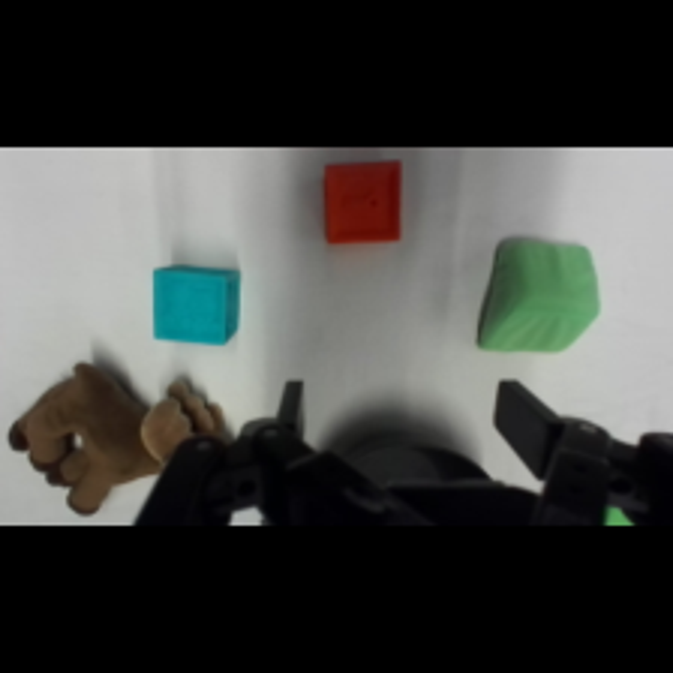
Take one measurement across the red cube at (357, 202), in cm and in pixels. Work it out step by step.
Real span: about 5.3 cm
Edge pixels: (325, 202), (398, 202)
Apparent span = 398 - 325 = 73 px
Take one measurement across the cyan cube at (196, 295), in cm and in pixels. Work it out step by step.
Real span: about 5.7 cm
Edge pixels: (196, 268), (196, 341)
Apparent span = 341 - 268 = 73 px
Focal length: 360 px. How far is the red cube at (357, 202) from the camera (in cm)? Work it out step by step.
Depth = focal length * real span / apparent span = 360 * 5.3 / 73 = 26.1 cm
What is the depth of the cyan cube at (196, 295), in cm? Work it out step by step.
Depth = focal length * real span / apparent span = 360 * 5.7 / 73 = 28.1 cm
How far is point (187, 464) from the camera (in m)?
0.09
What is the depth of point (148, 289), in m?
0.33
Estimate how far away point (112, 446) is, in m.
0.31
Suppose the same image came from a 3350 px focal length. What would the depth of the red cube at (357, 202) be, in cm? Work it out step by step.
Depth = focal length * real span / apparent span = 3350 * 5.3 / 73 = 243.2 cm
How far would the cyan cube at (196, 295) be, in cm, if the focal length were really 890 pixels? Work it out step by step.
Depth = focal length * real span / apparent span = 890 * 5.7 / 73 = 69.5 cm
